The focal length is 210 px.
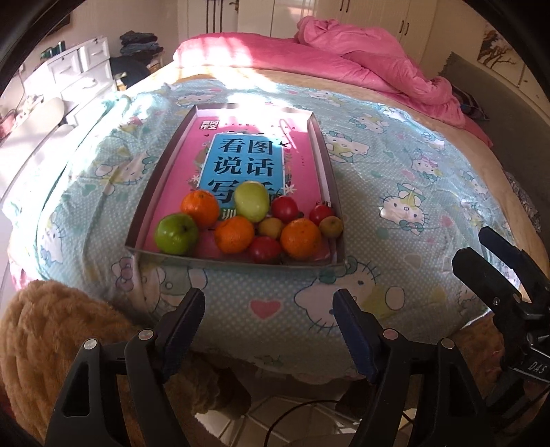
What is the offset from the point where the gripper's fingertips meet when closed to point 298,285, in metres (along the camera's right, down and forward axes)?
(0.028, 0.015, 0.080)

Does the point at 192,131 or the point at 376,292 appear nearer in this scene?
the point at 376,292

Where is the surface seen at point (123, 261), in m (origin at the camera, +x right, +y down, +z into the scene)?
(-0.166, 0.029, 0.197)

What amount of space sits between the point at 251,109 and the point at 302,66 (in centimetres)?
49.0

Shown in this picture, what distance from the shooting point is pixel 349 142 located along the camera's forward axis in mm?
361

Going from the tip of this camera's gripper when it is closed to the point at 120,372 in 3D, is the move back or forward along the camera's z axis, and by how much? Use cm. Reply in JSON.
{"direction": "back", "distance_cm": 7.4}

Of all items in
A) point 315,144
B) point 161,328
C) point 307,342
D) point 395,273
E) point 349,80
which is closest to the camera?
point 161,328

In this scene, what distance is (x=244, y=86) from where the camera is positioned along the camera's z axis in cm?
45.3

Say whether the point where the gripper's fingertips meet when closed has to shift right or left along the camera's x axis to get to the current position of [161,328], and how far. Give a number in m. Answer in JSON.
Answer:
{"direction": "left", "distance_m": 0.045}

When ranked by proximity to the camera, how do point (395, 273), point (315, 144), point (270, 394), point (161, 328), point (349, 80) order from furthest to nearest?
point (349, 80) > point (270, 394) > point (315, 144) > point (395, 273) > point (161, 328)

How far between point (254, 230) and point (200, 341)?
0.135 m

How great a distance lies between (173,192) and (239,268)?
5.37 inches

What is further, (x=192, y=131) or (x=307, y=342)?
(x=192, y=131)

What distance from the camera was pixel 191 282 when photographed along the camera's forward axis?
0.667 ft

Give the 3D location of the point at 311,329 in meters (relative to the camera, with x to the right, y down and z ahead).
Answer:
(0.042, 0.096, 0.198)

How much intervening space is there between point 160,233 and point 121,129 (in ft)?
1.019

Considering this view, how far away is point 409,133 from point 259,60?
1.877ft

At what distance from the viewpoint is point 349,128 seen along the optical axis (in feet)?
1.310

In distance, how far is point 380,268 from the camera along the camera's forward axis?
22.5 cm

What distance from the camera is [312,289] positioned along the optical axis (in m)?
0.210

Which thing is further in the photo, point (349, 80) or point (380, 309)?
point (349, 80)

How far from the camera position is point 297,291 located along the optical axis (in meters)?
0.208

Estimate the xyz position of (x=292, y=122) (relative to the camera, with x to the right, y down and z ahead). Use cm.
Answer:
(3.9, -20.4, 34.4)

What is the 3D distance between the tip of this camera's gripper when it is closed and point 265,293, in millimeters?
78

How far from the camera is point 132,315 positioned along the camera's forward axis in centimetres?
19.1

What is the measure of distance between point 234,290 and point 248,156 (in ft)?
0.621

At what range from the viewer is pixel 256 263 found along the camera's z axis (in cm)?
19.4
